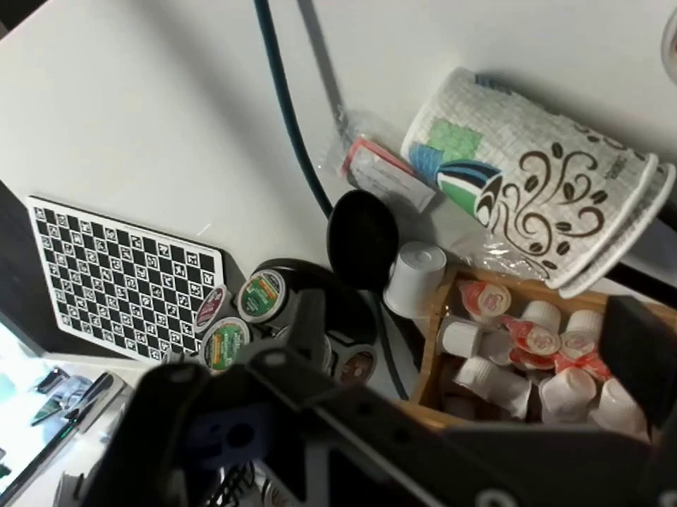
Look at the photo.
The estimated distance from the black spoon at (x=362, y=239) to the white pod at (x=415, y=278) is 2 inches.
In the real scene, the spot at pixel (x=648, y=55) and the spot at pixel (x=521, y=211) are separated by 4 inches, point to point.
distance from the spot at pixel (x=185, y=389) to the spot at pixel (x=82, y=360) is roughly 43 inches
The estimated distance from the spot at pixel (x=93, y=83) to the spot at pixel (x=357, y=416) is 19 inches.
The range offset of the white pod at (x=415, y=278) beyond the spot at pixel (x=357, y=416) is 12 inches.
